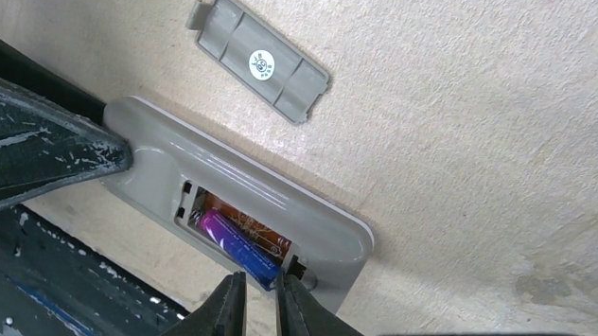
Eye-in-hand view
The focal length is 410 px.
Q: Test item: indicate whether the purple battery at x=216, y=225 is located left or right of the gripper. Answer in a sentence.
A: Relative to the gripper, the purple battery at x=216, y=225 is on the left.
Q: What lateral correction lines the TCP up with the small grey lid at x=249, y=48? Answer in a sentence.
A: In the left-right direction, the small grey lid at x=249, y=48 is displaced from the claw by 0.5 cm to the left.
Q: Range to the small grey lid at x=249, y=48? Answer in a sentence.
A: Looking through the camera, the small grey lid at x=249, y=48 is about 15.9 cm away.
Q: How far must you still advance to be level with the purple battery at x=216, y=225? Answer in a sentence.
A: The forward offset of the purple battery at x=216, y=225 from the gripper's fingertips along the tool axis is 2.9 cm.
